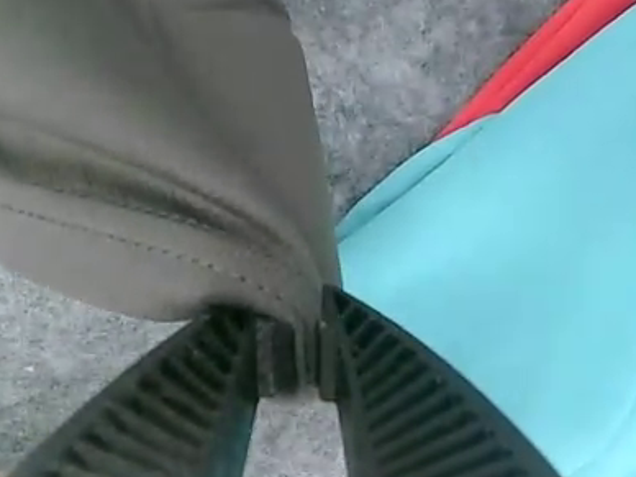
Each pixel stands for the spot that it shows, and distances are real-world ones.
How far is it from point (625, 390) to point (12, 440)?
20.8 centimetres

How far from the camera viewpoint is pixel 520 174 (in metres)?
0.206

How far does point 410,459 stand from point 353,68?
6.40 inches

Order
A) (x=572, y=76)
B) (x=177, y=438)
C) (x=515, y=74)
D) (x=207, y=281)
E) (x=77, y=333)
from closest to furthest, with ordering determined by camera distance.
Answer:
(x=177, y=438)
(x=207, y=281)
(x=572, y=76)
(x=515, y=74)
(x=77, y=333)

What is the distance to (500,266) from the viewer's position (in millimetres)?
213

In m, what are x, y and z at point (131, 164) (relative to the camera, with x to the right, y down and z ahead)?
(-0.035, -0.014, 0.139)

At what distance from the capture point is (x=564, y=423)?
0.230 metres

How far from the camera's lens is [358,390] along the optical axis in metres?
0.107

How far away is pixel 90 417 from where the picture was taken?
96 millimetres

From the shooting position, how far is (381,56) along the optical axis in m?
0.232

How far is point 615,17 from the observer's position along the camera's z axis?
21.5cm

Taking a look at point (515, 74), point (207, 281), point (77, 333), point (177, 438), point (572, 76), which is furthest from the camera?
point (77, 333)

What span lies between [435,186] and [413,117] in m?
0.041

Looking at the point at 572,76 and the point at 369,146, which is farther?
the point at 369,146

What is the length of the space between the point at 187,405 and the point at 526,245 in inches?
5.37

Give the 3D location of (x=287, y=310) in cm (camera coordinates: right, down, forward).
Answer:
(-0.5, 1.3, 13.1)

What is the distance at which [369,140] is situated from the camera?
0.243 metres

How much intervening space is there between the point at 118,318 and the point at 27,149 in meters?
0.125

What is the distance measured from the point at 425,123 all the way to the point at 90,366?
143 millimetres

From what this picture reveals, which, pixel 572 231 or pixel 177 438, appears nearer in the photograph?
pixel 177 438

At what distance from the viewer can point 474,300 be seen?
8.46 inches

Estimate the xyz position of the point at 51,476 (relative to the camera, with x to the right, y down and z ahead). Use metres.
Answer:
(-0.030, 0.027, 0.087)
